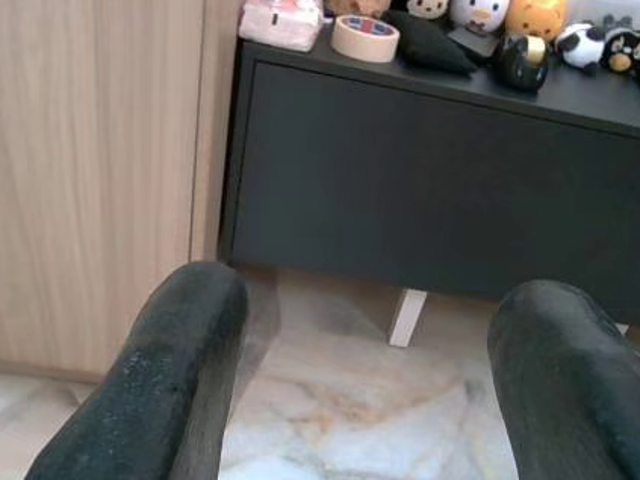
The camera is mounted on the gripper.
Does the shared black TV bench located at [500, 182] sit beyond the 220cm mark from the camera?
Nope
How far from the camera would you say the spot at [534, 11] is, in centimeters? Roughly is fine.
Around 104cm
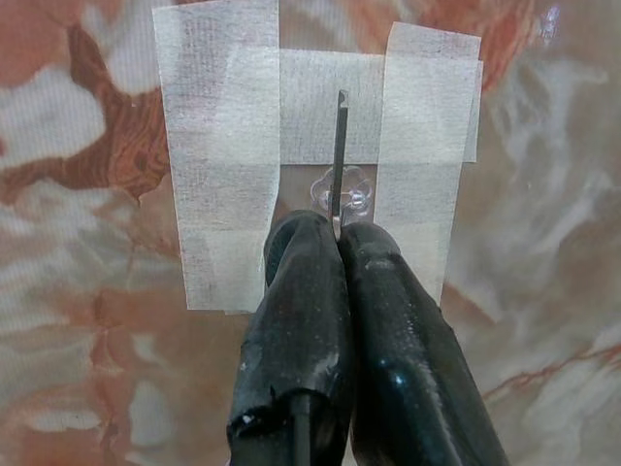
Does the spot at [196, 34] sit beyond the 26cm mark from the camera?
Nope
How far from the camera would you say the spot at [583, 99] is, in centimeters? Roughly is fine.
Around 15cm
